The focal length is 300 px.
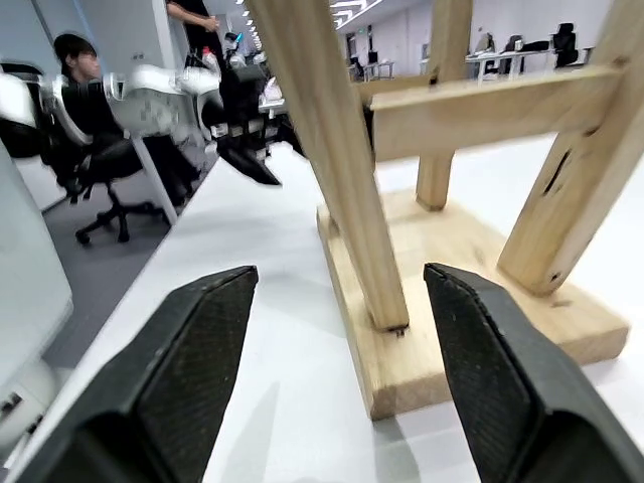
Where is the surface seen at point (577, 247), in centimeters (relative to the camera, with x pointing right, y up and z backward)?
(12.5, 0.5, -15.9)

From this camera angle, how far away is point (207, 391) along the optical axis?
69mm

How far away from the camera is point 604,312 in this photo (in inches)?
6.32

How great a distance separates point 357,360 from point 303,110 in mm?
125

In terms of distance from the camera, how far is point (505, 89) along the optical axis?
115 mm

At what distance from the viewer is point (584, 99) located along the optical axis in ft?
0.40

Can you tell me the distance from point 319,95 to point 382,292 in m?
0.09

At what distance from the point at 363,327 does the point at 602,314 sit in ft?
0.41

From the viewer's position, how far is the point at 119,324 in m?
0.24

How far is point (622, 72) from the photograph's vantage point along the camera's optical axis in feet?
0.38

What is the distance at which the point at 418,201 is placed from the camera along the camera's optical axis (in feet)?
1.06

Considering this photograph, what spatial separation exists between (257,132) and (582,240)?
309mm

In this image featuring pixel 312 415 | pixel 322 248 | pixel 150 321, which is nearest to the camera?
pixel 150 321

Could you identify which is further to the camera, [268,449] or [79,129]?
[79,129]

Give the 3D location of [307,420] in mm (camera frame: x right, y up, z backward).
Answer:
(-14, -85, -158)

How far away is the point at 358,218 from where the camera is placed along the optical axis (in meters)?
0.13

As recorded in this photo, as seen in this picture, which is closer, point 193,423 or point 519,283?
point 193,423

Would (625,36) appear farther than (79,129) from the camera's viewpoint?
No

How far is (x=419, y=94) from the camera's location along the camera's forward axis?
11.2 centimetres

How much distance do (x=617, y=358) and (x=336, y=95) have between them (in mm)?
198

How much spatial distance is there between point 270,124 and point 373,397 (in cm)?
30.4

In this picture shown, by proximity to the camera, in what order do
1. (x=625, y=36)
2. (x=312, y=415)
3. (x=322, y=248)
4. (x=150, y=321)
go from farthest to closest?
(x=322, y=248)
(x=312, y=415)
(x=625, y=36)
(x=150, y=321)

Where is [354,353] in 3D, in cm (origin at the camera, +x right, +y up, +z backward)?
(1.1, -5.6, -17.5)
